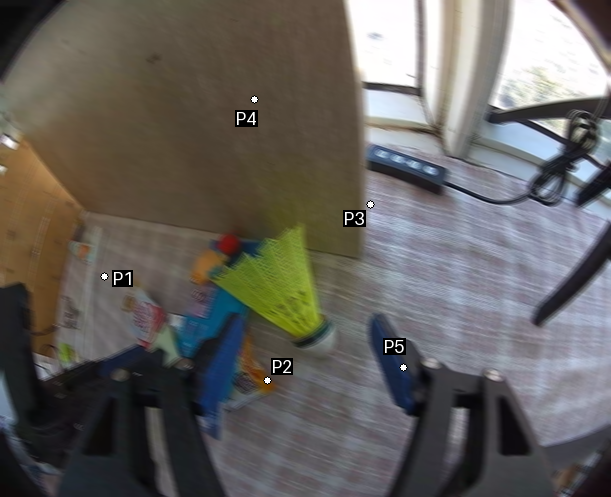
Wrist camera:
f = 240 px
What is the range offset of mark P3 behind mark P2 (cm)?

2.7 cm

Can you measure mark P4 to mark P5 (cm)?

11.5 cm

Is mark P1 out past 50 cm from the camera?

no

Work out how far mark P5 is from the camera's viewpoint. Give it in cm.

7.3 cm

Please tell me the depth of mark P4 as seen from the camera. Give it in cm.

7.5 cm

